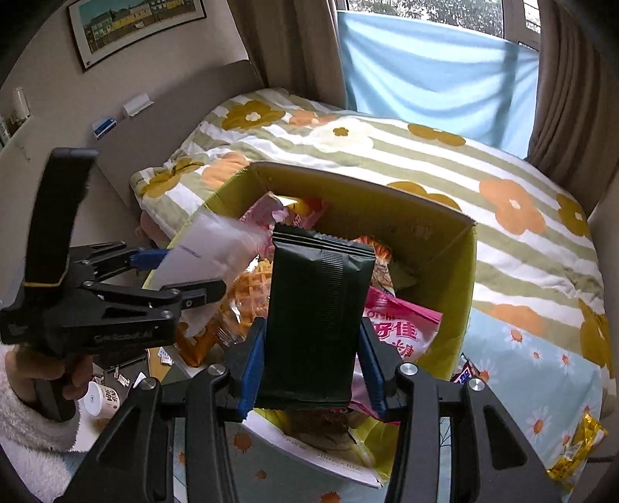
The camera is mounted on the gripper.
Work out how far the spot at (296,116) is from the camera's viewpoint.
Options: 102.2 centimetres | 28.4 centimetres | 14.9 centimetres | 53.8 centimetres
102.2 centimetres

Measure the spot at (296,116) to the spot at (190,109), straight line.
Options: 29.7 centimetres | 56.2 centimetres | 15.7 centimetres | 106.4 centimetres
56.2 centimetres

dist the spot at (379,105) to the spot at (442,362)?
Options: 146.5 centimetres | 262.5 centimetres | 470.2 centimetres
146.5 centimetres

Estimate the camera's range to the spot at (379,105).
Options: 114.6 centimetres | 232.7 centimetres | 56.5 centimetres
114.6 centimetres

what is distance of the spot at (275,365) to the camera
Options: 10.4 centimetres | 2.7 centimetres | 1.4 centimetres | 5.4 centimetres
10.4 centimetres

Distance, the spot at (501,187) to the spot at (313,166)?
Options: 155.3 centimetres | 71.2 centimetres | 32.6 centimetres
71.2 centimetres

